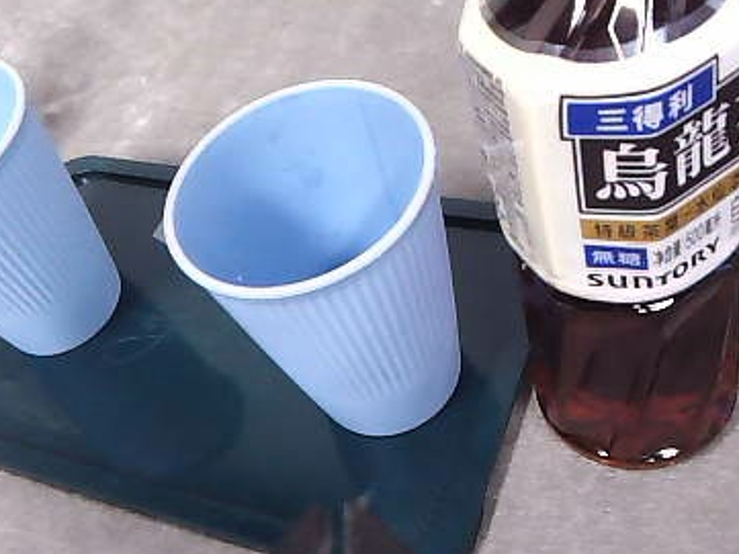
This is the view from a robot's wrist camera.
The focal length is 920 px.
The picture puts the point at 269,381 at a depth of 358 millimeters.
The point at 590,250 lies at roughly 219 millimeters from the camera.
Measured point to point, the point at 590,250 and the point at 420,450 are 129 millimeters apart.
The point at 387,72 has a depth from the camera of 454 millimeters.
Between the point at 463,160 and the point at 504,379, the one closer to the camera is the point at 504,379.
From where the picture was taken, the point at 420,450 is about 323 millimeters away.
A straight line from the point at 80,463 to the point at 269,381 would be 81 millimeters long.
